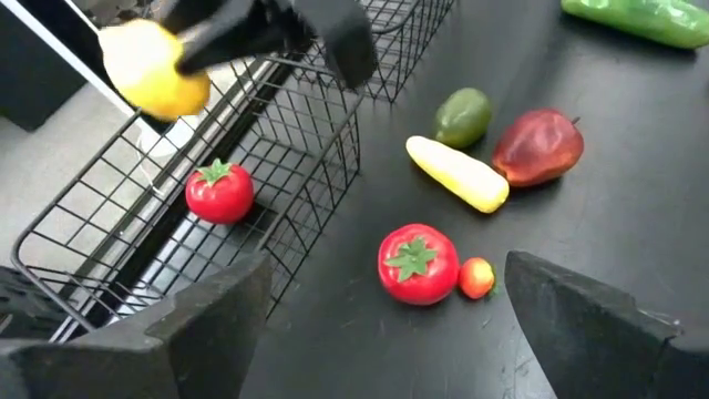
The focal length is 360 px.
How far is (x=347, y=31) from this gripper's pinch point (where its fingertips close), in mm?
124

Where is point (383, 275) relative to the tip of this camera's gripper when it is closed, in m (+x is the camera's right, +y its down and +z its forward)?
(0.012, 0.042, 0.193)

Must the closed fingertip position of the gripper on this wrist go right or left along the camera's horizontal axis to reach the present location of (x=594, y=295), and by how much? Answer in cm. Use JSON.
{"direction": "right", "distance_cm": 3.9}

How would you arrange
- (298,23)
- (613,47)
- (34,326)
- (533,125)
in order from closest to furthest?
(298,23), (533,125), (613,47), (34,326)

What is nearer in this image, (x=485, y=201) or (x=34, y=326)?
(x=485, y=201)

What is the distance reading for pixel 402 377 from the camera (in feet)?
1.008

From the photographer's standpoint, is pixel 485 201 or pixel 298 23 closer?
pixel 298 23

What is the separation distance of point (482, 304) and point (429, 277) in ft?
0.242

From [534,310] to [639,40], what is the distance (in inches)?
19.66

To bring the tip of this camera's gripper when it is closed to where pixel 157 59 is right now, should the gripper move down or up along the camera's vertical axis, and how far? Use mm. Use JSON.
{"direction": "up", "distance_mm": 104}

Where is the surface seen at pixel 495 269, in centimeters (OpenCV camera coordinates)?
(12.9, 6.3, 33.5)

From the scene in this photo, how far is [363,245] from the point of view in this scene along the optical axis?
14.83 inches

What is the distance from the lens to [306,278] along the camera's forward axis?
372mm

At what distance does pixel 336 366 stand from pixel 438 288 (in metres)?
0.120

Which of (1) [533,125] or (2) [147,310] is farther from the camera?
(1) [533,125]

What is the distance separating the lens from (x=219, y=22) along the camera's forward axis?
0.209m

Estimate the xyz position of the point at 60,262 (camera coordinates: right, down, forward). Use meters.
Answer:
(-1.329, 0.265, 1.586)

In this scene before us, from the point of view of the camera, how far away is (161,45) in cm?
21.3

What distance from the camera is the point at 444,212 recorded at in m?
0.374

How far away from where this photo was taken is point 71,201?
177.1cm

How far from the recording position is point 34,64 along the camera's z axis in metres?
2.027

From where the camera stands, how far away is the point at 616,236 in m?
0.325

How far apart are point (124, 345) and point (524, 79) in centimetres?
48.3

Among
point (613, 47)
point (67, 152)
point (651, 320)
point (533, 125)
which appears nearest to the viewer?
point (651, 320)

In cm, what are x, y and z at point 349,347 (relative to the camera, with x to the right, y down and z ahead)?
(-0.7, 13.3, 32.9)

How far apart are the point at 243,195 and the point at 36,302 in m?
1.411
